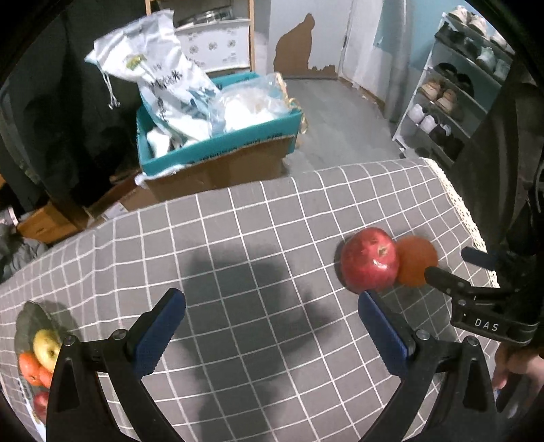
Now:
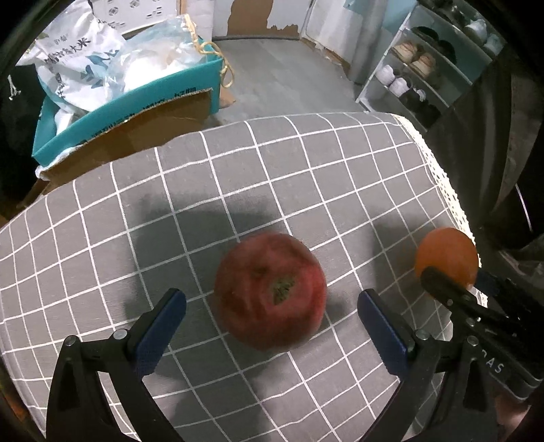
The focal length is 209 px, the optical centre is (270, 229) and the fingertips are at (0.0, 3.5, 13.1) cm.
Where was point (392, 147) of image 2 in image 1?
[423, 182]
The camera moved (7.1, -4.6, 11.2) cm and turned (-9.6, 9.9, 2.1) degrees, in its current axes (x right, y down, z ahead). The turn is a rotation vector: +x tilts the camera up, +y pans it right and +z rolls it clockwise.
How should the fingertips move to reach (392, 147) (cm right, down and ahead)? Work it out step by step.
In image 1: (423, 182)
Lens distortion: too large to triangulate
Depth by eye: about 20.2 cm
Right of the camera: about 14.4 cm
Down from the camera: about -9.7 cm
From the fingertips = (right, down, depth) - fingertips = (14.4, -9.7, 20.2) - (0.0, 3.5, 13.1) = (14.4, -13.2, 7.1) cm
Is that point where the fingertips would close? no
